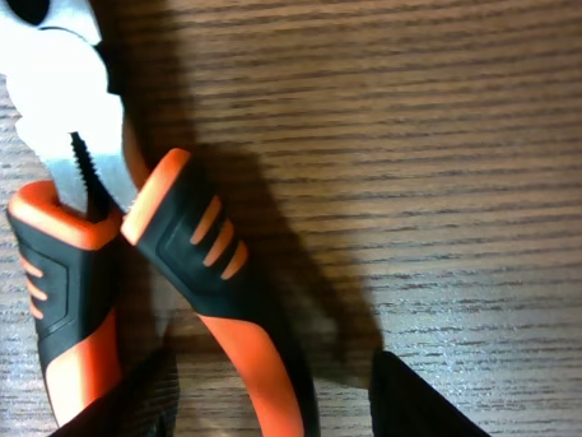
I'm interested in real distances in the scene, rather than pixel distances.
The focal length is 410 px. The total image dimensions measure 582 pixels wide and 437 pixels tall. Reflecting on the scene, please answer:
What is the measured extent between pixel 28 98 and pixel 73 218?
0.021m

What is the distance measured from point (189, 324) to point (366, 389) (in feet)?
0.151

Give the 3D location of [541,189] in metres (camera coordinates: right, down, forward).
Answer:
(0.054, -0.006, 0.090)

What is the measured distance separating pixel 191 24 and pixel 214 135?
0.021 meters

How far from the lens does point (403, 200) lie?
89 mm

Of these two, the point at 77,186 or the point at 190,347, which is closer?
the point at 77,186

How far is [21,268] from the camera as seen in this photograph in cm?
8.8

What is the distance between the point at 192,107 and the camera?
0.080 meters

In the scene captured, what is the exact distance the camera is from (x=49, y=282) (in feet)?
0.234

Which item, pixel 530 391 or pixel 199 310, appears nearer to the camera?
pixel 199 310

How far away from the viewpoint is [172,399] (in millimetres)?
90

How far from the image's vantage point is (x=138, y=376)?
0.246 ft

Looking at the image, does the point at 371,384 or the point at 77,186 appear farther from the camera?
the point at 371,384

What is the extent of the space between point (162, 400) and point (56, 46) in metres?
0.067

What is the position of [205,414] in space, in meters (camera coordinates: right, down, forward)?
(-0.021, 0.049, 0.101)

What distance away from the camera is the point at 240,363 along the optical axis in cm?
8.0

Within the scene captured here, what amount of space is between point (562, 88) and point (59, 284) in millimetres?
103

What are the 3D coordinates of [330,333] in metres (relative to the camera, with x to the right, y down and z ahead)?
(0.009, 0.027, 0.096)

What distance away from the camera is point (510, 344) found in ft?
0.330

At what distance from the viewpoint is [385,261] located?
0.092 metres
